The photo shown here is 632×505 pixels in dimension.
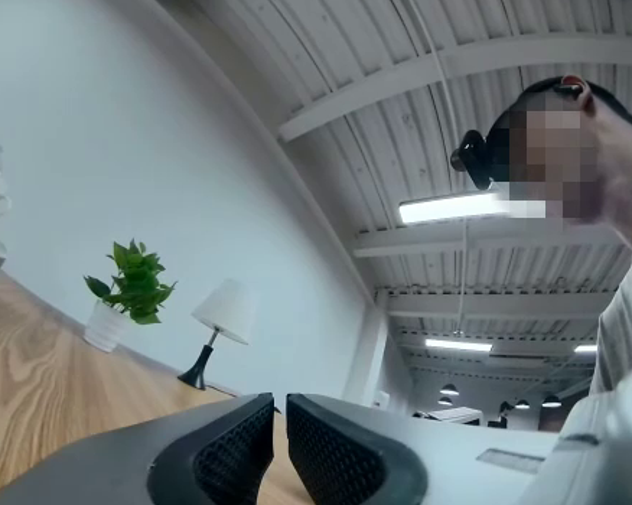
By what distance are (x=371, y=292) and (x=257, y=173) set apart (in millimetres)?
2518

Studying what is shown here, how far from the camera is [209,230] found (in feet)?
4.52

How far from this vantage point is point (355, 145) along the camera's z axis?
2114mm

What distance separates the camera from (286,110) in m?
1.97

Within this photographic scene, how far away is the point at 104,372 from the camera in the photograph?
223 millimetres

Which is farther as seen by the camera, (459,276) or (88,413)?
(459,276)

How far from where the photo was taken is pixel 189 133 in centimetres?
128.2

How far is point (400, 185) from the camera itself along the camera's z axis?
2.34 metres

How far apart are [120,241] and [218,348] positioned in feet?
3.13

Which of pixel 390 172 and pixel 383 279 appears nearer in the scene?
pixel 390 172

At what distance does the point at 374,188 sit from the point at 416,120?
847mm

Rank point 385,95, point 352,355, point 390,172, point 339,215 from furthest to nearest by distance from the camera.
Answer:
point 352,355
point 339,215
point 390,172
point 385,95

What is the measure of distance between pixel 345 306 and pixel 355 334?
22.25 inches

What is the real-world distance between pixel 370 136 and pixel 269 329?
6.594ft

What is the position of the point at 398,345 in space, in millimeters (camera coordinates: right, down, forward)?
(1735, 1841, 4160)

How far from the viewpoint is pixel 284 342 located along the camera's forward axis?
1.89 metres

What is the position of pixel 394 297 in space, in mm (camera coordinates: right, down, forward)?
(1383, 767, 3732)

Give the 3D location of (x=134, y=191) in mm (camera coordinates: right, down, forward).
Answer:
(-1018, -389, 981)

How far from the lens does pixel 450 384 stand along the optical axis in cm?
372.6

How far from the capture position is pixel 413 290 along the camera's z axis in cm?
362.0

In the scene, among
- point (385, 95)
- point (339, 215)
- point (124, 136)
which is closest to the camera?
point (124, 136)

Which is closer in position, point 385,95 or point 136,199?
point 136,199

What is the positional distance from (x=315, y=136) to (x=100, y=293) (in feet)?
7.38
